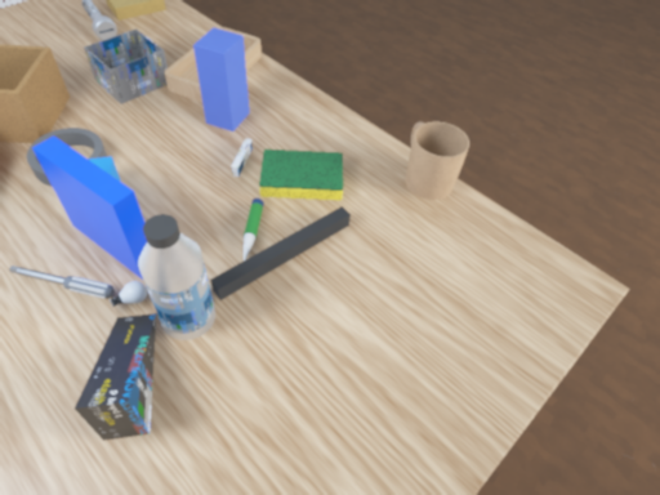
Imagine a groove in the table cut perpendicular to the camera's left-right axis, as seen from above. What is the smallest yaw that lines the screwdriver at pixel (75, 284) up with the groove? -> 81 deg
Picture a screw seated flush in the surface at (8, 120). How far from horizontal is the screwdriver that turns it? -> 0 deg
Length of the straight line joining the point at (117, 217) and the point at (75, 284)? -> 12 cm
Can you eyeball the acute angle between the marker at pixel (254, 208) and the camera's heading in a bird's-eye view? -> 1 deg
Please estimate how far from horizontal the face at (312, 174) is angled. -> 0 deg
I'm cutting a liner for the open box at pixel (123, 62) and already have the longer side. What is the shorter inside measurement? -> 8 cm
